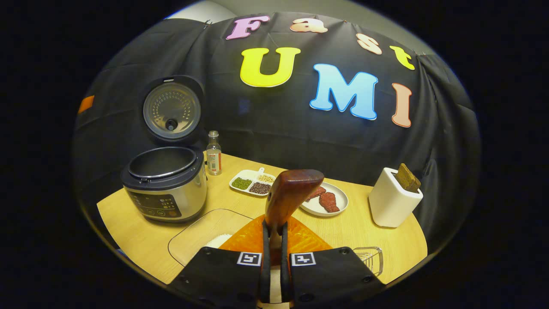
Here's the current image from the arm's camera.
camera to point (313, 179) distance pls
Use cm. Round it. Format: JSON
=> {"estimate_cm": 8}
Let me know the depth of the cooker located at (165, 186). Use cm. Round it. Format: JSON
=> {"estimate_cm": 18}
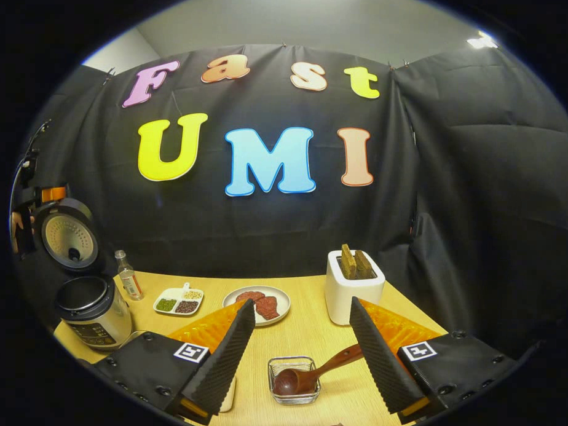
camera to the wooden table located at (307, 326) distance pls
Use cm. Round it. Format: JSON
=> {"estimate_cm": 41}
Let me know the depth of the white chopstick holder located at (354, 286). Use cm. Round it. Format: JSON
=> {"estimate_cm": 35}
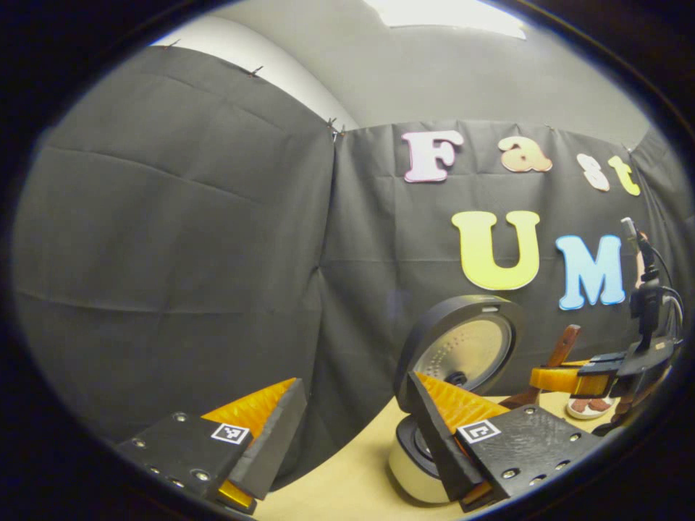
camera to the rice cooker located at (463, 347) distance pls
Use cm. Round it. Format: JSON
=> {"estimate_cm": 32}
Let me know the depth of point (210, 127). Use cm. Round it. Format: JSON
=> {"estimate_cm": 52}
